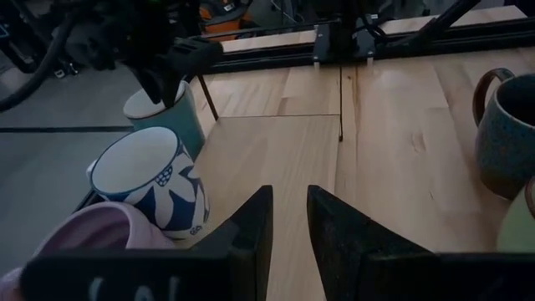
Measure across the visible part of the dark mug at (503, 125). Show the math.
Physical span ≈ 13.9 cm
Edges: (503, 68), (503, 196)
Span in the image = 196 − 68 = 128 px
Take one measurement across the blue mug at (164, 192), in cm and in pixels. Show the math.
Physical span ≈ 12.3 cm
Edges: (115, 142), (201, 229)
Span in the image = √((201 − 115)² + (229 − 142)²) = 122 px
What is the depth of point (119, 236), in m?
0.225
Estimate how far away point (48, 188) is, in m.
1.900
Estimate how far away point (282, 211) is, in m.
0.297
